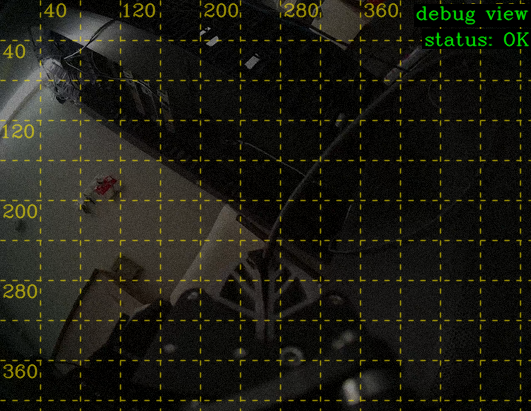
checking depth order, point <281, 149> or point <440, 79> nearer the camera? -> Point <440, 79> is the nearer one.
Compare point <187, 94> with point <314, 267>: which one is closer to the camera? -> Point <187, 94>, by the look of it.
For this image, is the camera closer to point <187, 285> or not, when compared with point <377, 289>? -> nope
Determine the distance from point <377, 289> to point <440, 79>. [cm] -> That's roughly 33.7 centimeters.
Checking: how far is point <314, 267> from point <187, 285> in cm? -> About 70.5 centimeters, straight-line.
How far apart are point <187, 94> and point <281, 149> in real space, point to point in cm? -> ~25.6 centimeters
